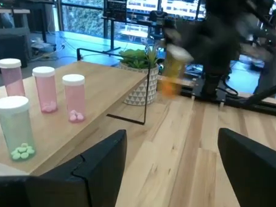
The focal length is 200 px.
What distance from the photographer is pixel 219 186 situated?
14.68 inches

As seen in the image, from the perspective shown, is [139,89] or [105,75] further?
[139,89]

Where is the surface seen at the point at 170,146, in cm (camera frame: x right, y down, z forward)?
(7.9, 10.4, 47.5)

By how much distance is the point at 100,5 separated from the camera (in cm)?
410.8

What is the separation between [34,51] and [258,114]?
377.9 centimetres

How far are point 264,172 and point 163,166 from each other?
366 millimetres

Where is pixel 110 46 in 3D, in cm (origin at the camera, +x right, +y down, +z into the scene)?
(-56.4, -118.9, 417.9)

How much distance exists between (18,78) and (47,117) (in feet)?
0.258

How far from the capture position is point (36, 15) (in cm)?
366.2

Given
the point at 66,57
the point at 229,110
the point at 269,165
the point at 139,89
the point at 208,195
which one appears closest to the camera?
the point at 269,165

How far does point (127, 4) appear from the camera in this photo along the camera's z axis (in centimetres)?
376.3

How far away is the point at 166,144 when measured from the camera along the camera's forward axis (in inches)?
18.94

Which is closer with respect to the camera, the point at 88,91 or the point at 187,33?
the point at 187,33

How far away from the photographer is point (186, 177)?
0.390 m

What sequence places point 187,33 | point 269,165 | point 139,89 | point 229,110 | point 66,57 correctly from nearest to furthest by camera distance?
point 269,165, point 187,33, point 139,89, point 229,110, point 66,57

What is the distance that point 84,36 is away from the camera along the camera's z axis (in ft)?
15.085

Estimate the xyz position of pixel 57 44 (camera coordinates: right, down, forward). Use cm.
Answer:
(-164.8, -120.3, 416.6)

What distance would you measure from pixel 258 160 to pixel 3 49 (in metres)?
3.443

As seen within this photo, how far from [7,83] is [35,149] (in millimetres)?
141

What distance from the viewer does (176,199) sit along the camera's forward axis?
0.343 m

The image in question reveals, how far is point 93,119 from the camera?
285mm

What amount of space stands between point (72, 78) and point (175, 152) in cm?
29.8

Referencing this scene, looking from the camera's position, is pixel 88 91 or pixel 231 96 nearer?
pixel 88 91
